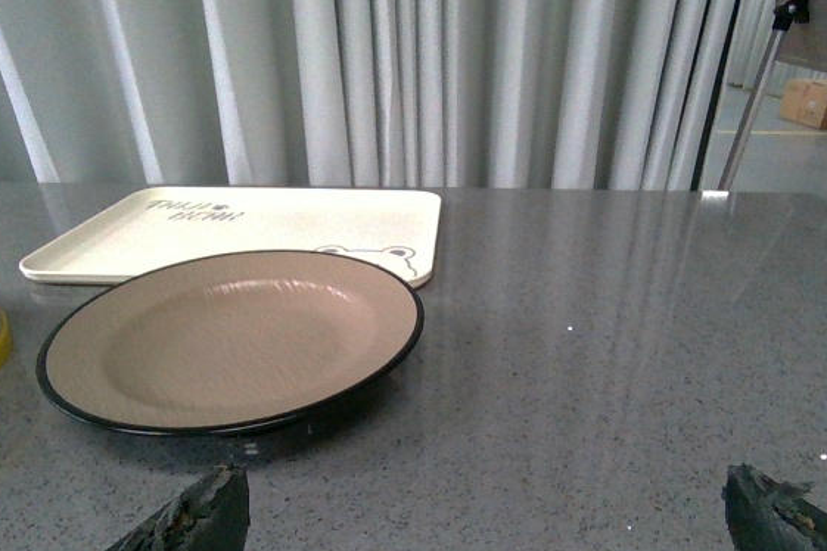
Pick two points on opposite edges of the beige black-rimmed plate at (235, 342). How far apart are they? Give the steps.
Real size ~ 21.7 cm
Edge pixels: (36, 371), (422, 316)
Apparent size = sqrt((422 - 36)**2 + (371 - 316)**2) = 390 px
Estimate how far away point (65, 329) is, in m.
0.354
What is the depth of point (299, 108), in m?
0.782
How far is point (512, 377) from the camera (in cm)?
39.8
